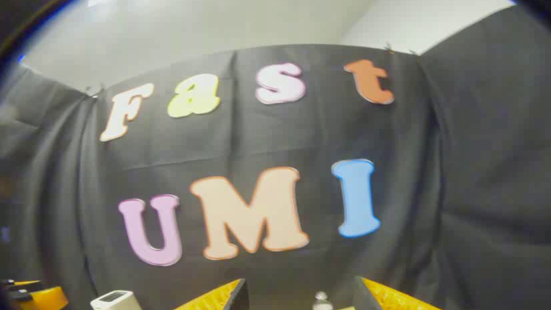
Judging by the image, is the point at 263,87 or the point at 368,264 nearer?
the point at 368,264

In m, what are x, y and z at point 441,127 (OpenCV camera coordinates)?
(0.750, -0.186, 0.780)

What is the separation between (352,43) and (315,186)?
1.931m

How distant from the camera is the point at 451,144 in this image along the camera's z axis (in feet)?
2.318

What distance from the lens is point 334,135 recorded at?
2.599 ft

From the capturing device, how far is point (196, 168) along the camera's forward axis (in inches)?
29.28

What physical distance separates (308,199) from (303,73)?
1.975 feet

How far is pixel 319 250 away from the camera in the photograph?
2.210 feet

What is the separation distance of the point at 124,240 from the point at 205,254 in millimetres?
356

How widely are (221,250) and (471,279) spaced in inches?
38.74

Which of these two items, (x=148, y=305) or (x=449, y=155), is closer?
(x=148, y=305)

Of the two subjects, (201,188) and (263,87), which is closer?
(201,188)

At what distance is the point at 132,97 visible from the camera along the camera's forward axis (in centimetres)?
78.2

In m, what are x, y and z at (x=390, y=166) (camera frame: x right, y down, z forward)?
(0.456, 0.038, 0.774)

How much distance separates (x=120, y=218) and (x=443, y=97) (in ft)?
4.973

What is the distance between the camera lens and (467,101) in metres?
0.623

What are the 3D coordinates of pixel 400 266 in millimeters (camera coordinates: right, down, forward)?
(505, 496, 652)

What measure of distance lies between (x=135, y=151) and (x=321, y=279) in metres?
0.908

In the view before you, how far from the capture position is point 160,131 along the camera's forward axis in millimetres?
764

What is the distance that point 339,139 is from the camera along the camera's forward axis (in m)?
0.789

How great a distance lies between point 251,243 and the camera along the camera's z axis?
0.670 meters
